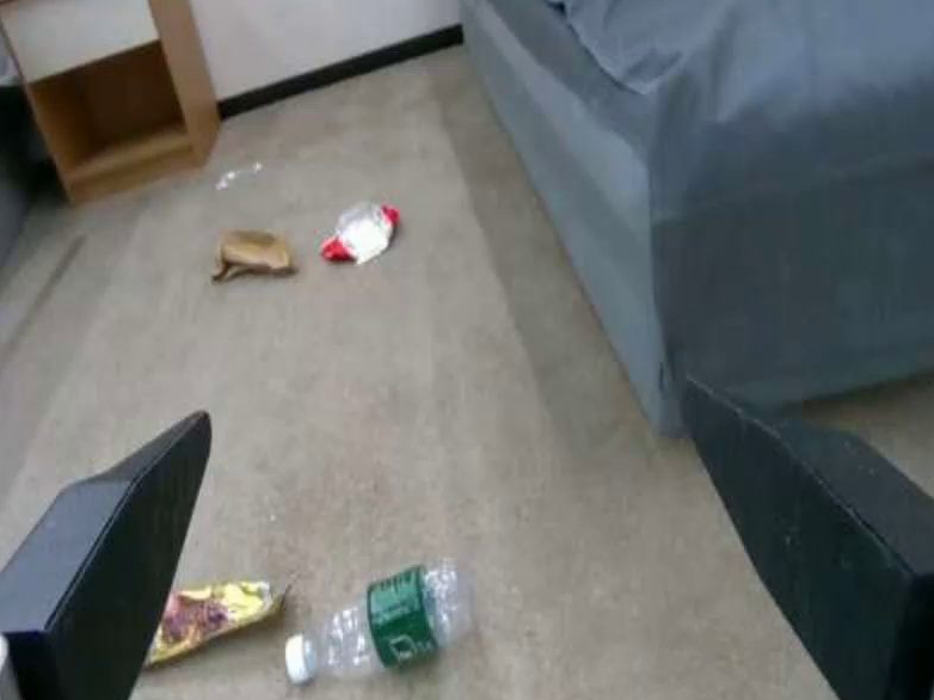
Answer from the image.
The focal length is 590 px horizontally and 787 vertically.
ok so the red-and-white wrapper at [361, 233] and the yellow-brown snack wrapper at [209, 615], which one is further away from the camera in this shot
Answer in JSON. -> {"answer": "red-and-white wrapper"}
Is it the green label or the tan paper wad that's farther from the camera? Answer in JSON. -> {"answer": "tan paper wad"}
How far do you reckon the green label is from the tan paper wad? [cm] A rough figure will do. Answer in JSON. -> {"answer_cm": 74}
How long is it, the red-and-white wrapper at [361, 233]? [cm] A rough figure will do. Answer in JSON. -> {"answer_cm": 12}
